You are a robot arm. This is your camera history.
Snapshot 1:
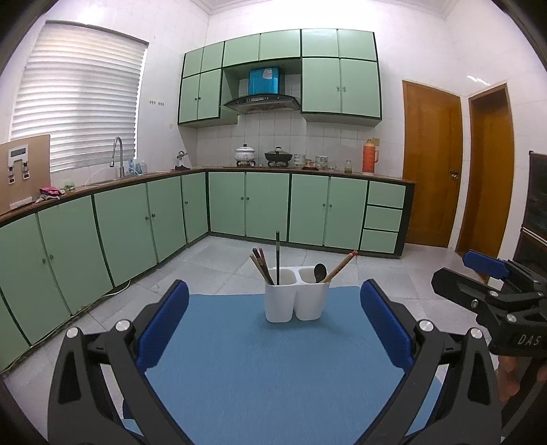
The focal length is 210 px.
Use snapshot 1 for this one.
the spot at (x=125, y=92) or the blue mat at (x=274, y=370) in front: the blue mat at (x=274, y=370)
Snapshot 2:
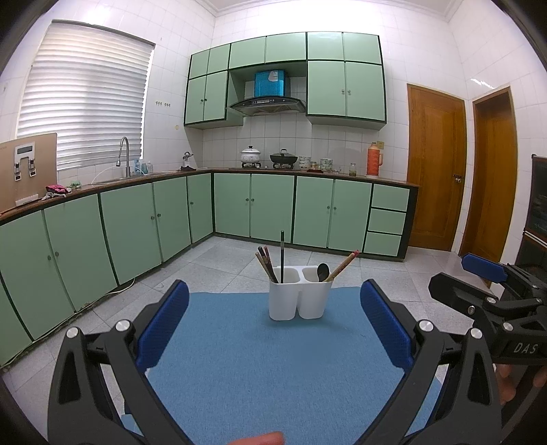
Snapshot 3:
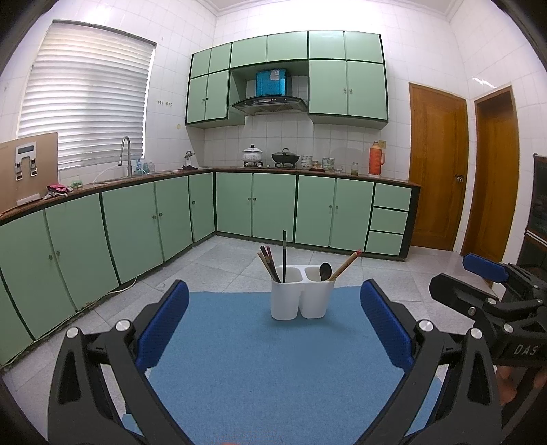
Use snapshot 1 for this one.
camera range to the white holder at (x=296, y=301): 0.47m
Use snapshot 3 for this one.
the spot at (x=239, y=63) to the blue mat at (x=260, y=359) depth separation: 1.48m
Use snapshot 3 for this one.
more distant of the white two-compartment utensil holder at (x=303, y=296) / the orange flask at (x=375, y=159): the orange flask
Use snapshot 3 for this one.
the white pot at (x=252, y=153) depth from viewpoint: 2.24m
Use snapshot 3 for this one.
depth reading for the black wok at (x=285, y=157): 2.12m
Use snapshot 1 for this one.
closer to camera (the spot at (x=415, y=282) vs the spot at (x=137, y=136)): the spot at (x=415, y=282)
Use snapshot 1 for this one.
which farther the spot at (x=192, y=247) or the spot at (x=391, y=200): the spot at (x=192, y=247)
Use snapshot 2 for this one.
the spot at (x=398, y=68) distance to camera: 1.68m
